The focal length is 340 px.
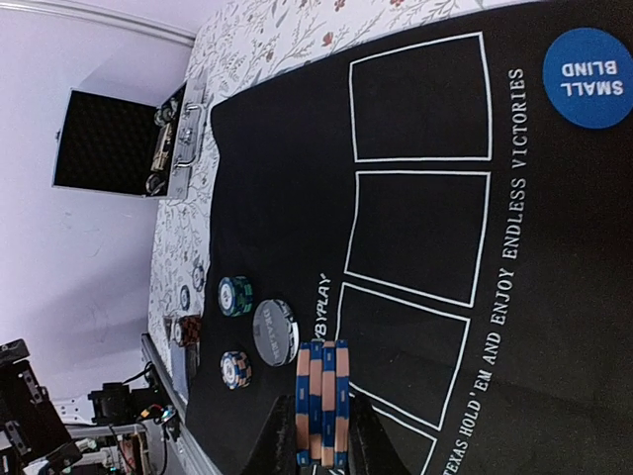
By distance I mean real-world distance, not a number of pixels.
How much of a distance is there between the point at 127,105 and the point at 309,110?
1.797 feet

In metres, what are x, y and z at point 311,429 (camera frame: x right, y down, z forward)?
(-0.002, 0.049, 0.075)

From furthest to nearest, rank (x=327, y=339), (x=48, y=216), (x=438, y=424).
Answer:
(x=48, y=216)
(x=327, y=339)
(x=438, y=424)

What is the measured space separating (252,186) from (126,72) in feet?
1.80

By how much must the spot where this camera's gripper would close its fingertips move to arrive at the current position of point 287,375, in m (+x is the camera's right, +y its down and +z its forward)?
(-0.028, 0.069, 0.183)

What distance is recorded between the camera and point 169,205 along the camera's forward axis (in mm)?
596

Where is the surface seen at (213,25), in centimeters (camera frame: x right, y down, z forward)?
(-20.2, -40.5, 54.0)

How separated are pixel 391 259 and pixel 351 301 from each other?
0.04 metres

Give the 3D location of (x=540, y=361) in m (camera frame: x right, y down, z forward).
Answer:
(0.106, 0.060, 0.128)

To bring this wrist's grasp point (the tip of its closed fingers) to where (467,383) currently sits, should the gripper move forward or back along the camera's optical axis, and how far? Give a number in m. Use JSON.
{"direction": "forward", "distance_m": 0.064}

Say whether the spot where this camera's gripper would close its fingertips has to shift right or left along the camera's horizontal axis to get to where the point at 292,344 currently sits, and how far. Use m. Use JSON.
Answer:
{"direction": "left", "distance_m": 0.023}

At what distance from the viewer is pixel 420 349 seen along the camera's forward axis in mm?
182

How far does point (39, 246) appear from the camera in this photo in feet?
1.85

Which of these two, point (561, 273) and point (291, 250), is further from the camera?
point (291, 250)

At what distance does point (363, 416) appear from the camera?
7.3cm

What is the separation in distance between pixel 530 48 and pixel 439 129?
2.76 inches

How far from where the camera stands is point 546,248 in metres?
0.13

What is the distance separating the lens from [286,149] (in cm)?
28.6

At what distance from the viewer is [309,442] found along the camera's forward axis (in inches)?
2.83

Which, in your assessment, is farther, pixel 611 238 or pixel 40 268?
pixel 40 268

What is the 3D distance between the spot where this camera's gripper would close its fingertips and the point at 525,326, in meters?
0.11

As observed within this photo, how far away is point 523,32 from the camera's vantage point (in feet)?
0.42

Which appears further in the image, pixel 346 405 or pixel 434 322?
pixel 434 322

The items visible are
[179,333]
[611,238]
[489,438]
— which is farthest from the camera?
[179,333]

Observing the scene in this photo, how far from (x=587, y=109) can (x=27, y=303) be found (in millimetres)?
931

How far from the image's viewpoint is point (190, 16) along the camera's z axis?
1.854ft

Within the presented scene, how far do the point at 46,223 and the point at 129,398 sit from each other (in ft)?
1.35
